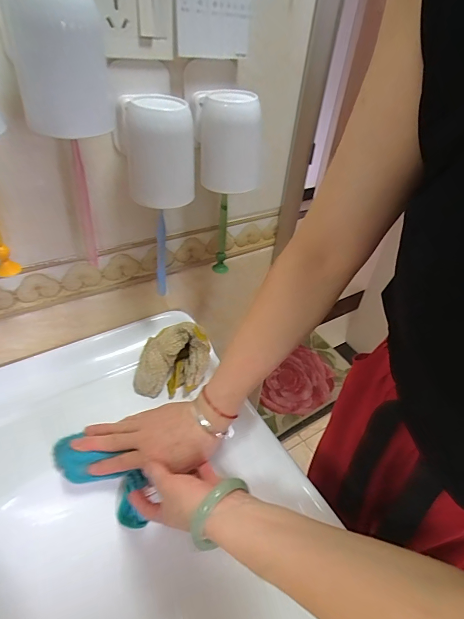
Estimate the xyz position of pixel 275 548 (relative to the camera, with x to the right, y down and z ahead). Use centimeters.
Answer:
(3.3, 18.1, 27.7)

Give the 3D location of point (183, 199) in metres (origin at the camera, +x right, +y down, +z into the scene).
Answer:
(-0.054, -0.124, 0.412)

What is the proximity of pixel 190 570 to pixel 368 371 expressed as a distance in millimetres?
339

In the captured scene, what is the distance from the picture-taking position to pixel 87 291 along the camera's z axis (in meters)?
0.512

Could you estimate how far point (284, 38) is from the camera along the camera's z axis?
0.442 m

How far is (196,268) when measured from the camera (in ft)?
1.963

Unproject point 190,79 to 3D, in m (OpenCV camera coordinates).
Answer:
(-0.048, -0.264, 0.420)

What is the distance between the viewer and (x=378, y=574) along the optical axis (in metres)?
0.236

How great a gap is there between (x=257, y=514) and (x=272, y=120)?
18.57 inches

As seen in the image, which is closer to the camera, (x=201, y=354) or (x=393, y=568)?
(x=393, y=568)

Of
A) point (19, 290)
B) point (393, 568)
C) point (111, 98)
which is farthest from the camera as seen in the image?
point (19, 290)

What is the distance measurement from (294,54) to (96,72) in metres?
0.253

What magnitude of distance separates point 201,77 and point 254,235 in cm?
25.4

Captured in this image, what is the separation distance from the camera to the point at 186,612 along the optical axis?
1.440 ft

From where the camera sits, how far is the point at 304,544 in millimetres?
274

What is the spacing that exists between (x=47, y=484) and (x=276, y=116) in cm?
55.3

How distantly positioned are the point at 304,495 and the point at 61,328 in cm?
39.5

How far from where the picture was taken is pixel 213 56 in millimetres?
399

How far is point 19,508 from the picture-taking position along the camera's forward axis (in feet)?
1.373

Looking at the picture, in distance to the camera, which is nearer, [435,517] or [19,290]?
[435,517]

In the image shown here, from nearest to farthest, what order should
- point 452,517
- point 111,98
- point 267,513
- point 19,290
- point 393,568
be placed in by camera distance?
1. point 393,568
2. point 267,513
3. point 452,517
4. point 111,98
5. point 19,290

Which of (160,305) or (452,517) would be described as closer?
(452,517)

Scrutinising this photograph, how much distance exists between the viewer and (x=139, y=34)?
362 millimetres
